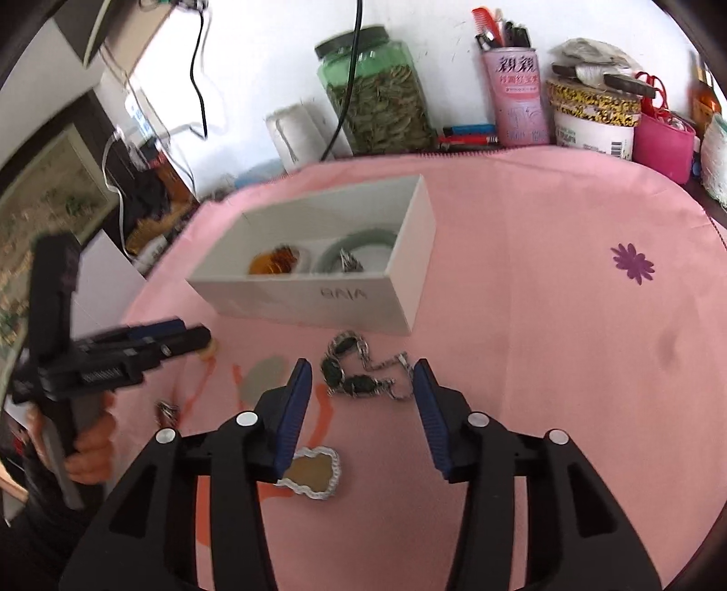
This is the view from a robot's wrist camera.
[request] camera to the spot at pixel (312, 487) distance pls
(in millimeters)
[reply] 106 mm.
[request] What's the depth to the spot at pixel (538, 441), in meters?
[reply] 0.065 m.
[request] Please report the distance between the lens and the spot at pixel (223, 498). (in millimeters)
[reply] 45 mm.
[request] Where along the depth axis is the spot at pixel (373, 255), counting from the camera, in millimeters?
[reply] 204 mm.
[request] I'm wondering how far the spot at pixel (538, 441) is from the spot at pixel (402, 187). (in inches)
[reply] 6.6 in.
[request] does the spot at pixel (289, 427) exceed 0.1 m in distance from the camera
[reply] No.
